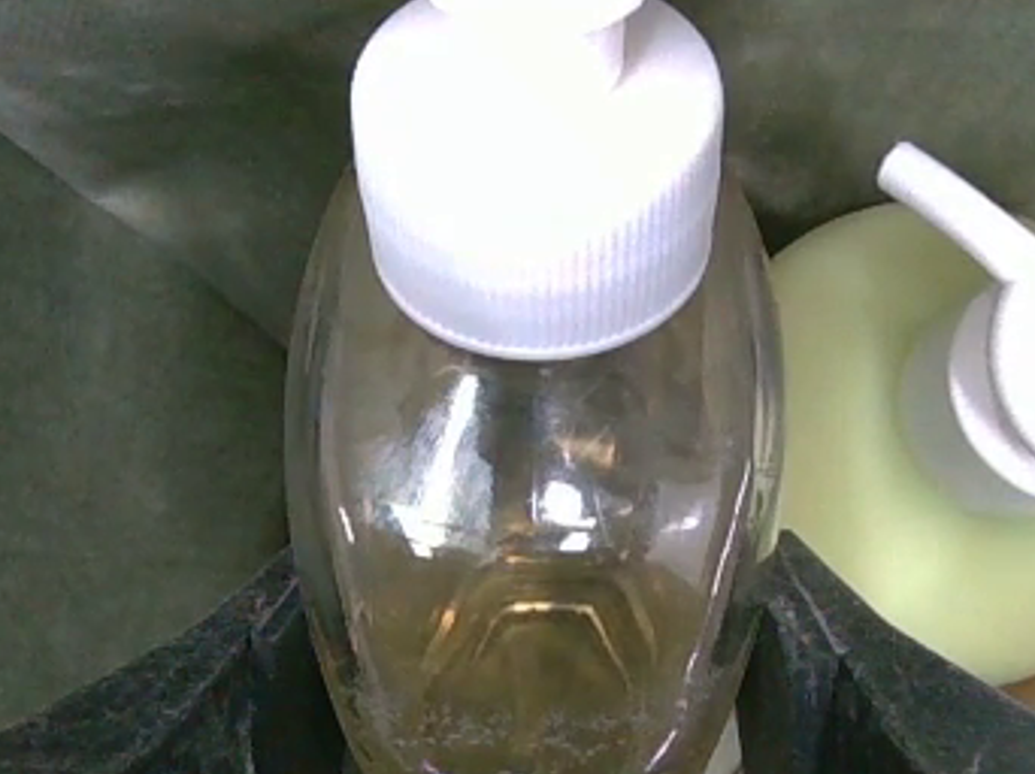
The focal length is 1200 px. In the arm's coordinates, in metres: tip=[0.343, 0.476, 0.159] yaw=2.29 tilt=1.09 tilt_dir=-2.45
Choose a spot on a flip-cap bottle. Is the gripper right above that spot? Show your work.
Flip-cap bottle: at (531, 578)
Where the gripper would land: (550, 547)
Error right in the picture: about -0.003 m
Error up in the picture: about -0.007 m
Picture right, in the arm's axes = (cos(yaw), sin(yaw)) = (cos(2.29), sin(2.29)) = (-0.659, 0.752)
Picture up, in the arm's axes = (-sin(yaw), cos(yaw)) = (-0.752, -0.659)
Move = error right * picture right + error up * picture up = -0.003 * (-0.659, 0.752) + (-0.007) * (-0.752, -0.659) = (0.007, 0.002) m
Goal = tip + move = (0.343, 0.476) + (0.007, 0.002) = (0.350, 0.478) m
Length of the move = sqrt(0.007^2 + 0.002^2) = 0.007 m
Lined up (within 0.02 m)? 0.007 < 0.02, so yes
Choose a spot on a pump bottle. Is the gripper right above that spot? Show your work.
Pump bottle: at (1009, 427)
Where the gripper would land: (550, 547)
Error right in the picture: about 0.048 m
Error up in the picture: about 0.010 m
Picture right, in the arm's axes = (cos(yaw), sin(yaw)) = (cos(2.29), sin(2.29)) = (-0.659, 0.752)
Picture up, in the arm's axes = (-sin(yaw), cos(yaw)) = (-0.752, -0.659)
Move = error right * picture right + error up * picture up = 0.048 * (-0.659, 0.752) + 0.010 * (-0.752, -0.659) = (-0.039, 0.030) m
Goal = tip + move = (0.343, 0.476) + (-0.039, 0.030) = (0.304, 0.506) m
Length of the move = sqrt((-0.039)^2 + 0.030^2) = 0.049 m
Lined up (within 0.02 m)? 0.049 >= 0.02, so no
